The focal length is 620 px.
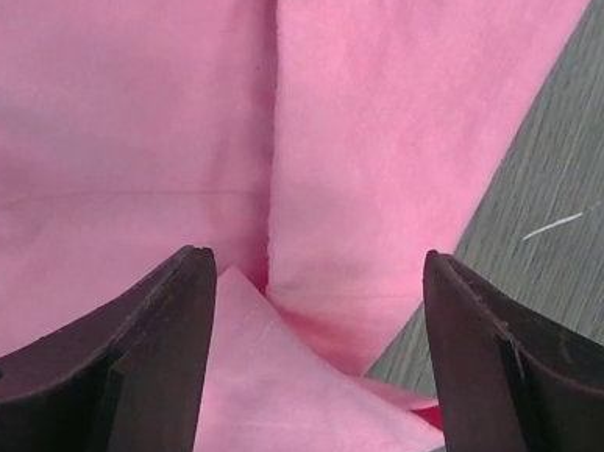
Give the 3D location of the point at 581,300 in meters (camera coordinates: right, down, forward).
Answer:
(0.108, 0.028, 0.232)

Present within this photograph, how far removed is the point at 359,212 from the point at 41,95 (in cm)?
10.0

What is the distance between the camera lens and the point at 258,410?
7.92 inches

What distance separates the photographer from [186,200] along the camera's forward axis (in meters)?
0.19

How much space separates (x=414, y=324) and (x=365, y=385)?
41 mm

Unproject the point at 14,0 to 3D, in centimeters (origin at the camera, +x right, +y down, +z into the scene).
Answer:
(-7.7, -6.0, 16.3)

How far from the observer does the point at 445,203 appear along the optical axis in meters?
0.20

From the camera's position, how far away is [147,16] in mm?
170

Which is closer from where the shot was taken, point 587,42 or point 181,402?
point 181,402

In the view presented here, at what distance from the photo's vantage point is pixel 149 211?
193mm

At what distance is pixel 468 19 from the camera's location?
0.591 ft

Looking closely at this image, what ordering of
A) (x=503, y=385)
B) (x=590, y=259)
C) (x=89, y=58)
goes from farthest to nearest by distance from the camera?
(x=590, y=259) → (x=89, y=58) → (x=503, y=385)

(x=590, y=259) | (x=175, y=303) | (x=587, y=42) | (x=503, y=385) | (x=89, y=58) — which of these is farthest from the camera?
(x=590, y=259)

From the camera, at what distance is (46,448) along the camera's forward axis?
0.06 meters

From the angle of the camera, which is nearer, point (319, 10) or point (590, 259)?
point (319, 10)

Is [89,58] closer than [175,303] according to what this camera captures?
No

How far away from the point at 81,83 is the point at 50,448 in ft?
0.43

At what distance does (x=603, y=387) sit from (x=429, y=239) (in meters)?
0.14

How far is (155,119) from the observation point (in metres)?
0.18

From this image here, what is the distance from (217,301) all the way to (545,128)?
0.403 feet

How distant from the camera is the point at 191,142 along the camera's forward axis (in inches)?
7.32

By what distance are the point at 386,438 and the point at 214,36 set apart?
0.13 m

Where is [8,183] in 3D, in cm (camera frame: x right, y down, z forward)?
(-8.5, -1.3, 18.2)
